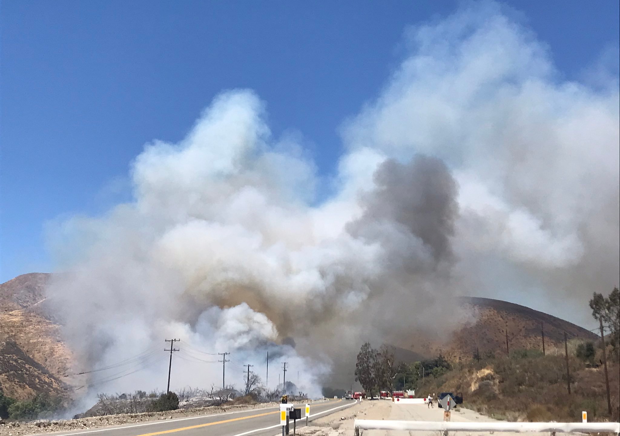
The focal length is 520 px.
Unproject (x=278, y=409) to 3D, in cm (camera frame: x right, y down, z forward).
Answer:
(-302, 1867, 5041)

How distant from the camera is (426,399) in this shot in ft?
230

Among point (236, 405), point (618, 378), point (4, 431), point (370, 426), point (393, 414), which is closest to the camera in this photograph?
point (370, 426)

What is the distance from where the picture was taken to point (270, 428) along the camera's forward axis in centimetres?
2695

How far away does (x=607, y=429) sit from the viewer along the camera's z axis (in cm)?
1667

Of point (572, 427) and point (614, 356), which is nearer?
point (572, 427)

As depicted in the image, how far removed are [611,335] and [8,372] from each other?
82.9 m

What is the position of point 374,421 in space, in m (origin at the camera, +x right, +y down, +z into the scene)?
(2.03, 6.43, 16.39)

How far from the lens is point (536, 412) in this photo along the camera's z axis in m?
37.3

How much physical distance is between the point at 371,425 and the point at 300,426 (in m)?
13.4

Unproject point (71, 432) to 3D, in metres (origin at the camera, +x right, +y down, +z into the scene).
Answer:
(-10.58, 9.52, 22.98)

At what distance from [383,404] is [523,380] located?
55.7ft

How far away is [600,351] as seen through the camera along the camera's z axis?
211 ft

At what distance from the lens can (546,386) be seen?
54875 millimetres

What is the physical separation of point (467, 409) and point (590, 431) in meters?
38.9

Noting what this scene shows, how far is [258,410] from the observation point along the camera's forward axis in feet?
161

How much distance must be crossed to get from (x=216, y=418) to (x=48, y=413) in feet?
170

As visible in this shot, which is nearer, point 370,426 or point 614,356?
point 370,426

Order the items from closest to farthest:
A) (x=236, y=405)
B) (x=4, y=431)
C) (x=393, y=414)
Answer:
(x=4, y=431), (x=393, y=414), (x=236, y=405)

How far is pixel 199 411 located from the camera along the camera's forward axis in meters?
43.6

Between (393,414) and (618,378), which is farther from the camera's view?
(618,378)

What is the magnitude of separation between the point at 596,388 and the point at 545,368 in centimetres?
1610

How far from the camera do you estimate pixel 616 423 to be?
54.7 ft
